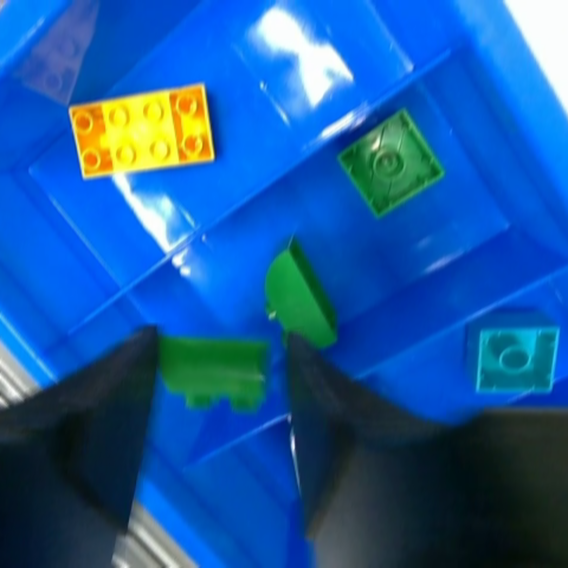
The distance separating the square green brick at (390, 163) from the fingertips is 0.105m.
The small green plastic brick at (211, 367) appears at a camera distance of 0.150m.
